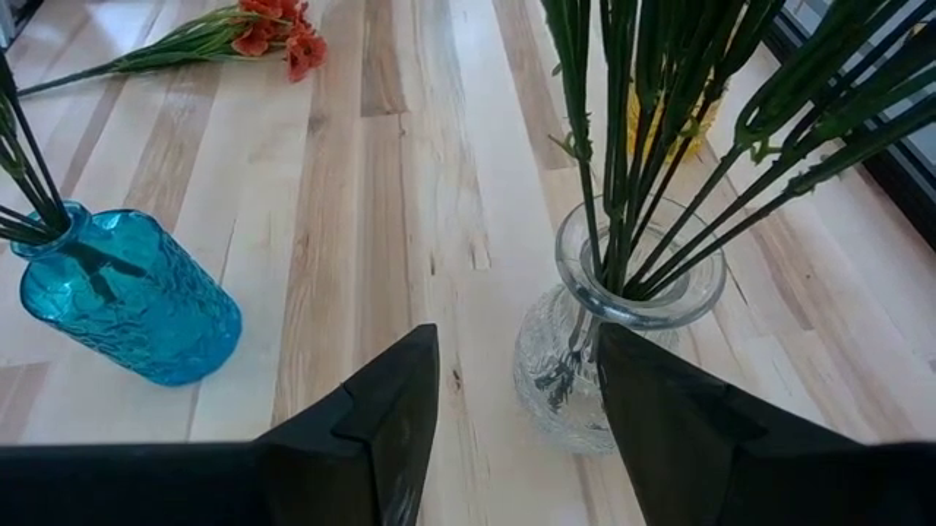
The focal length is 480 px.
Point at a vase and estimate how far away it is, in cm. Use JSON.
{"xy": [114, 285], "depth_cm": 20.6}
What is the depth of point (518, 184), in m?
0.342
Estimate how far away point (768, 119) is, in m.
0.111
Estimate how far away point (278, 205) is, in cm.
34.3
